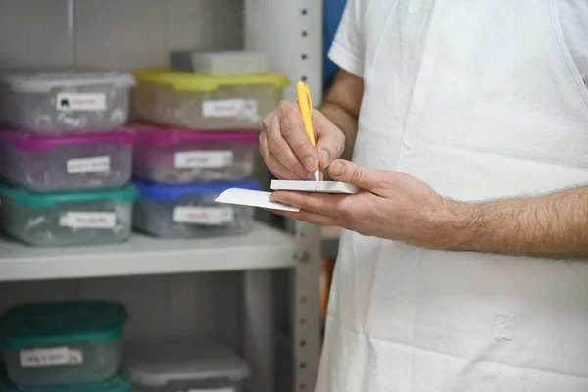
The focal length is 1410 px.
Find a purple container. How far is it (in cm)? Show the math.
Position in the image: (194, 155)
Opposite edges: (134, 156), (255, 155)
Size in pixels = sqrt((255 - 134)^2 + (156 - 155)^2) = 121 px
Physical size: about 19.3 cm
Distance = focal length * physical size / size in pixels = 1410 * 19.3 / 121 = 224.9 cm
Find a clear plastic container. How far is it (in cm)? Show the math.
Position in the image: (204, 98)
Opposite edges: (131, 98), (280, 98)
Size in pixels = 280 - 131 = 149 px
Physical size: about 23.7 cm
Distance = focal length * physical size / size in pixels = 1410 * 23.7 / 149 = 224.3 cm
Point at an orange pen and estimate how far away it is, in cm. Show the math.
Position in the image: (307, 118)
Opposite edges: (301, 81), (318, 180)
Size in pixels = sqrt((318 - 301)^2 + (180 - 81)^2) = 100 px
Physical size: about 12.8 cm
Distance = focal length * physical size / size in pixels = 1410 * 12.8 / 100 = 180.5 cm
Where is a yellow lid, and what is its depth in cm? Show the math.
Position in the image: (206, 79)
Opposite edges: (135, 77), (288, 81)
Size in pixels = sqrt((288 - 135)^2 + (81 - 77)^2) = 153 px
Physical size: about 24.1 cm
Distance = focal length * physical size / size in pixels = 1410 * 24.1 / 153 = 222.1 cm
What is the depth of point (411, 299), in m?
1.808
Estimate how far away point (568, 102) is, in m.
1.729
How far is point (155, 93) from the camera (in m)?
2.293
